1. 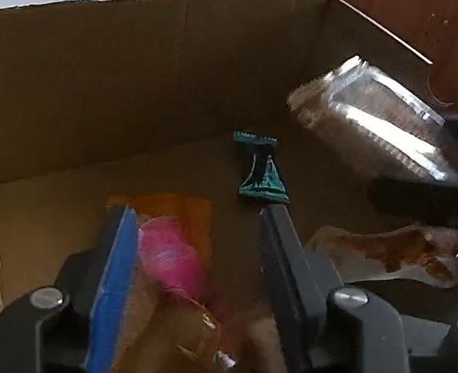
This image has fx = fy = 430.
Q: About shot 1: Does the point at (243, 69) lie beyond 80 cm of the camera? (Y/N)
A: N
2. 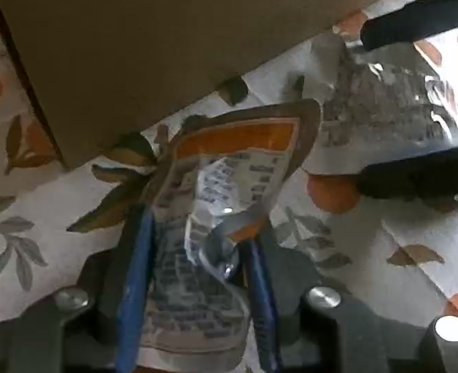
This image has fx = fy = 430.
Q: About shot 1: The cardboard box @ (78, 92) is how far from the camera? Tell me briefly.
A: The cardboard box @ (78, 92) is at a depth of 24.6 cm.
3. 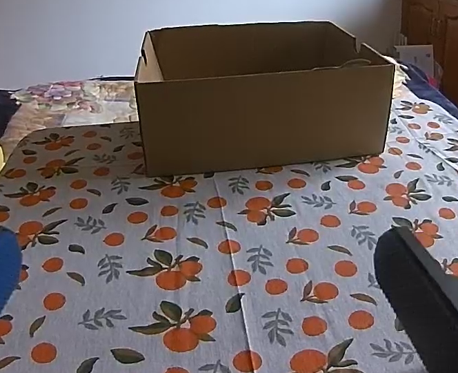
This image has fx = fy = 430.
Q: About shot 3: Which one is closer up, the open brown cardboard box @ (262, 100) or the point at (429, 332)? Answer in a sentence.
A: Comparing the open brown cardboard box @ (262, 100) and the point at (429, 332), the smaller distance from the camera belongs to the point at (429, 332).
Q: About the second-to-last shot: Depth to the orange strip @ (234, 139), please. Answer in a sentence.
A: Seen from the camera, the orange strip @ (234, 139) lies at a depth of 12.4 cm.
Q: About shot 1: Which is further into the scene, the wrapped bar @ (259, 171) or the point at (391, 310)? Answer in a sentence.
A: Between the point at (391, 310) and the wrapped bar @ (259, 171), the one that lies farther from the camera is the wrapped bar @ (259, 171).
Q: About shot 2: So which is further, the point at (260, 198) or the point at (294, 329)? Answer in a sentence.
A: Of the point at (260, 198) and the point at (294, 329), the more distant from the viewpoint is the point at (260, 198).
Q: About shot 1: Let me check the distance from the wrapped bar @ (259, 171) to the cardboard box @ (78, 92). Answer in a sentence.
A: The distance from the wrapped bar @ (259, 171) to the cardboard box @ (78, 92) is 14.2 cm.
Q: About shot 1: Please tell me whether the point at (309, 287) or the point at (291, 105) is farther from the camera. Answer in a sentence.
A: Of the point at (309, 287) and the point at (291, 105), the one farther from the camera is the point at (291, 105).
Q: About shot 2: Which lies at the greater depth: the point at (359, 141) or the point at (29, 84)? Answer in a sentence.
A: Of the two, the point at (359, 141) and the point at (29, 84), the farther is the point at (359, 141).
